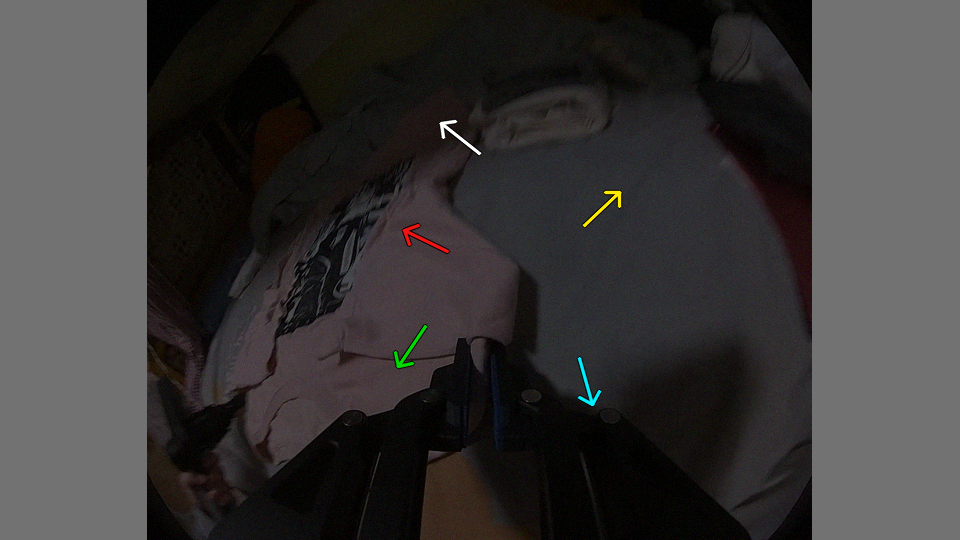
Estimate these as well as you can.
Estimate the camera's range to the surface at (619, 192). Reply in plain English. Measured from the camera, the surface at (619, 192) is 6.1 inches away.
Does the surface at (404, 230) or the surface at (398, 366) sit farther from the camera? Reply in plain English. Between the surface at (404, 230) and the surface at (398, 366), the object deeper in the scene is the surface at (404, 230).
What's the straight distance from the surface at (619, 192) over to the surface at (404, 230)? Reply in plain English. Between the surface at (619, 192) and the surface at (404, 230), the distance is 7.2 inches.
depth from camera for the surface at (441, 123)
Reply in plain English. The picture puts the surface at (441, 123) at a depth of 16.8 inches.
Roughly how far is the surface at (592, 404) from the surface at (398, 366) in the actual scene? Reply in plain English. Going straight from the surface at (592, 404) to the surface at (398, 366) covers 4.6 inches.
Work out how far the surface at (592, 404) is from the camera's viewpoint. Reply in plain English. The range from the camera to the surface at (592, 404) is 3.8 inches.
